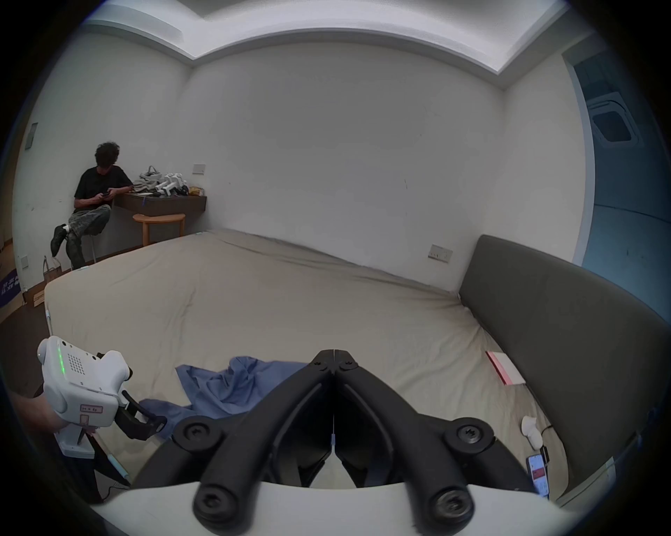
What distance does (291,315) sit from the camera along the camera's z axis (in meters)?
0.666

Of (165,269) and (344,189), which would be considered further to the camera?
(344,189)

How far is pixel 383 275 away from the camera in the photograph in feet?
4.258

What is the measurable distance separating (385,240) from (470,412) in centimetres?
116.4

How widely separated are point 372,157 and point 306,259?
2.729 feet

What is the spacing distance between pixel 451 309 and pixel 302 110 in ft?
5.690

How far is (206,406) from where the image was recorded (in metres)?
0.276

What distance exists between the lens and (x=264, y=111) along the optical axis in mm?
1211

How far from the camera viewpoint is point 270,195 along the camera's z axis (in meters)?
1.408

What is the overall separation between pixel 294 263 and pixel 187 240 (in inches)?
29.98

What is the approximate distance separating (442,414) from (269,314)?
2.008ft

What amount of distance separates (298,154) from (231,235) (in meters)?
0.785

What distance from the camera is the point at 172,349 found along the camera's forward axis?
14.28 inches

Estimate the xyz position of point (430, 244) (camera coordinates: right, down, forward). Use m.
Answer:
(0.682, -0.175, 1.312)

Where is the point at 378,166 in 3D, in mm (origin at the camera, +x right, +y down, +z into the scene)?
(293, -700, 1228)

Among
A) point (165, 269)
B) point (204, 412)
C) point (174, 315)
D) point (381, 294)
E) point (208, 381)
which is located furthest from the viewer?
point (381, 294)

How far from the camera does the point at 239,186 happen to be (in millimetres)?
1425

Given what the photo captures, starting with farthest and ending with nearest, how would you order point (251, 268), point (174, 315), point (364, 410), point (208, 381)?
point (251, 268), point (174, 315), point (208, 381), point (364, 410)

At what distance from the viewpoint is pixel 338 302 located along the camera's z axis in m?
0.837

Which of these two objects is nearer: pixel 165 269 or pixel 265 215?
pixel 165 269

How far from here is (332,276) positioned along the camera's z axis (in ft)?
3.623

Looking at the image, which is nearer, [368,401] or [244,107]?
[368,401]

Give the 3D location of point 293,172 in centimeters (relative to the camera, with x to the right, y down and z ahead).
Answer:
(-30.9, -70.7, 133.1)
